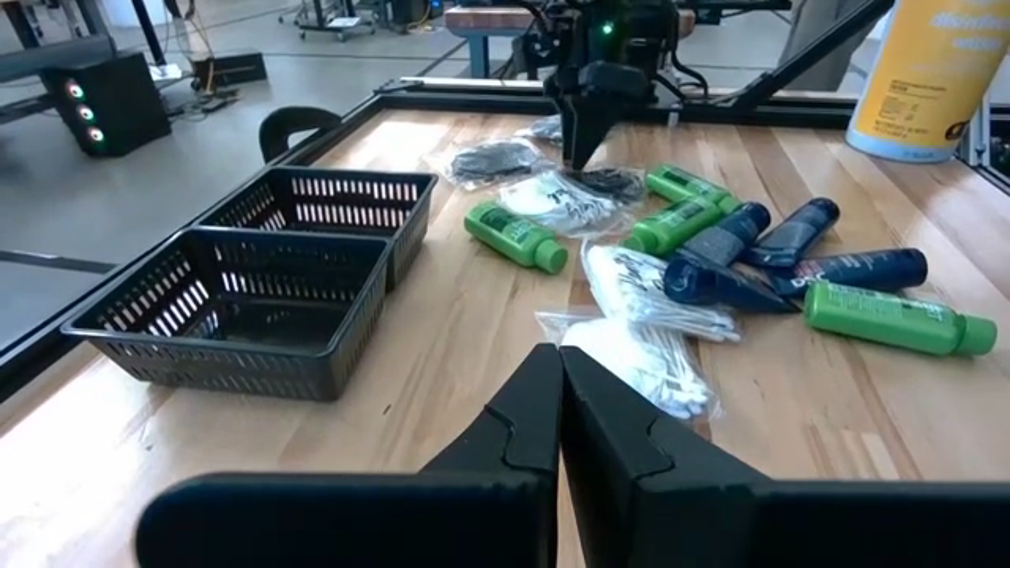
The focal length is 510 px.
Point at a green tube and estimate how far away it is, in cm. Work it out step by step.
Pixel: (920, 325)
Endpoints: (895, 344), (904, 298)
Span in the image = sqrt((904 - 895)**2 + (344 - 298)**2) = 47 px
True span ~ 3.1 cm
Depth = focal length * true span / span in the image = 510 * 3.1 / 47 = 33.6 cm
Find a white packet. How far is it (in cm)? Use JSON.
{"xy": [639, 349], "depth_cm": 30.4}
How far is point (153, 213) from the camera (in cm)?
264.3
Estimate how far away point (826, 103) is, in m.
0.713
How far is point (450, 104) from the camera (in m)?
0.776
